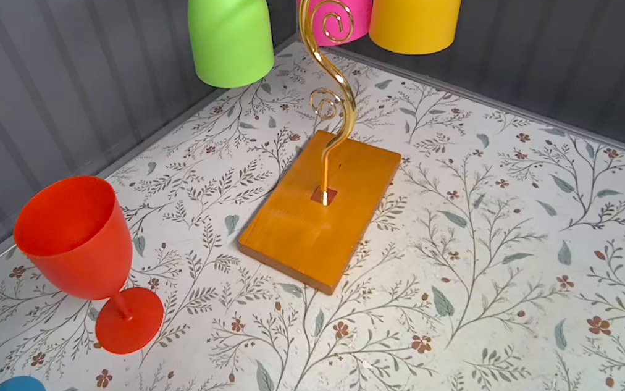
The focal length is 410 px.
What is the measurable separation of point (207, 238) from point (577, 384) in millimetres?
385

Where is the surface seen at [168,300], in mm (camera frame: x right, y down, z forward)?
(-164, 111, 448)

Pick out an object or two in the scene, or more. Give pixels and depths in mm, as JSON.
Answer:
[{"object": "tabletop covering", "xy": [483, 336], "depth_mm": 431}]

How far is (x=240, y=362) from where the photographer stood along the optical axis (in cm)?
40.6

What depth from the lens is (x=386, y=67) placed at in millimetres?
767

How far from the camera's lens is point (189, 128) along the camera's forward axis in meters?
0.648

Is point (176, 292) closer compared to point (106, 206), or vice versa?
point (106, 206)

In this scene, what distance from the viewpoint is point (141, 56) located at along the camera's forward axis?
0.592 meters

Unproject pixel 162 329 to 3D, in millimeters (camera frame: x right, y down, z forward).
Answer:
(-162, 134, 425)

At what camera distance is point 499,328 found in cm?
43.8

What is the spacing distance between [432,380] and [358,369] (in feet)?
0.214

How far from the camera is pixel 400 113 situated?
0.658 m

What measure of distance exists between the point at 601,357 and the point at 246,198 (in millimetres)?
389

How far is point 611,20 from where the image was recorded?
1.954 feet

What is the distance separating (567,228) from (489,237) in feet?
0.279

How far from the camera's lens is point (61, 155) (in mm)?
547

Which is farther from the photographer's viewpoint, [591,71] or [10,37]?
[591,71]

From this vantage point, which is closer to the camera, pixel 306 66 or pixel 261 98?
pixel 261 98
